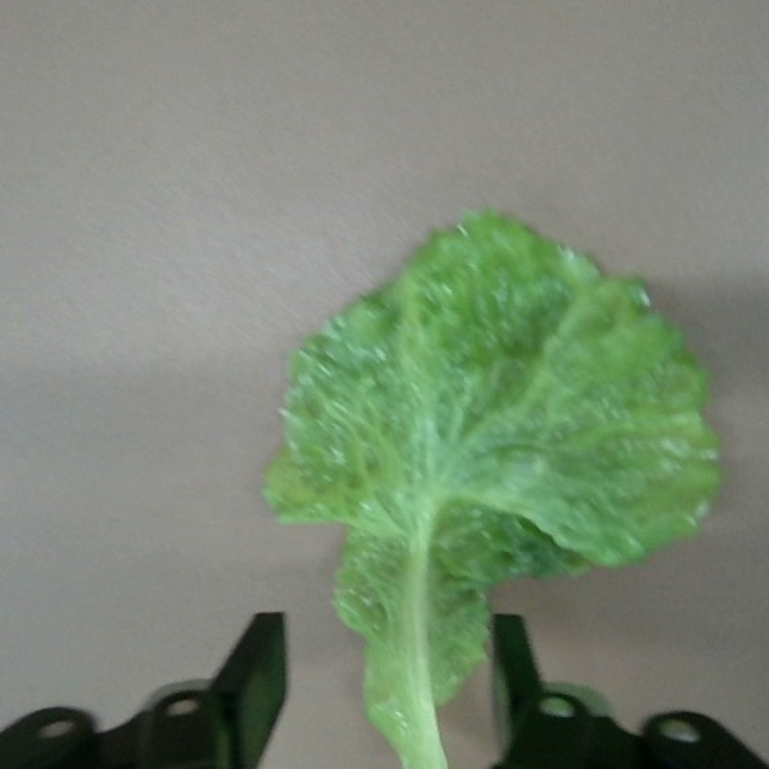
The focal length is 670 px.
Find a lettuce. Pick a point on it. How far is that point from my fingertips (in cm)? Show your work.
Where the fingertips would meet: pixel (386, 673), depth ≈ 16.4 cm
Lettuce: pixel (493, 414), depth ≈ 19.3 cm
Ahead = object depth − fingertip depth = 19.3 − 16.4 = 2.9 cm
Right of the fingertips ≈ 2.9 cm
Down from the fingertips ≈ -6.4 cm
Total distance = √(ahead² + right² + down²) = √(2.9² + 2.9² + (-6.4)²) = 7.6 cm
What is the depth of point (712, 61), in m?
0.183
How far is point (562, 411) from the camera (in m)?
0.188
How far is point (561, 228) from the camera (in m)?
0.196
